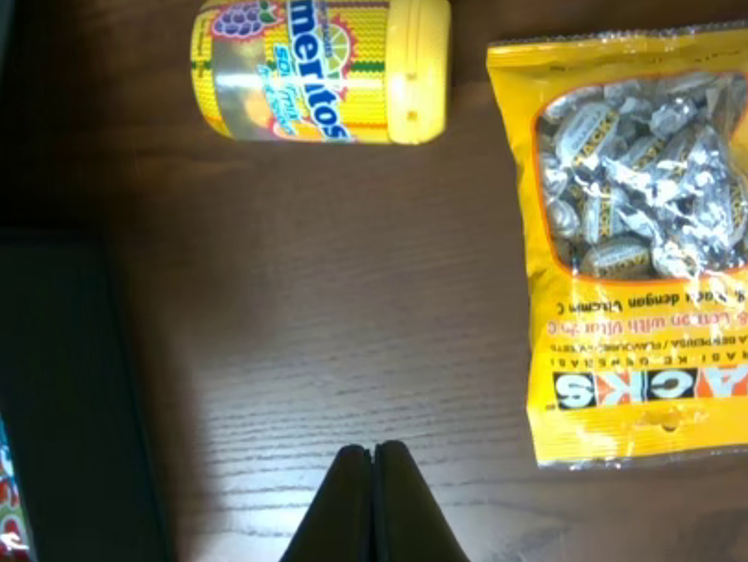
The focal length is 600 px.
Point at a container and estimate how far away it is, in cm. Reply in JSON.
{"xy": [318, 65], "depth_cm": 20.7}
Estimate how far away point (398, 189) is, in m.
0.263
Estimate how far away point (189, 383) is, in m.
0.287
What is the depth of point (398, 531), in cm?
6.5
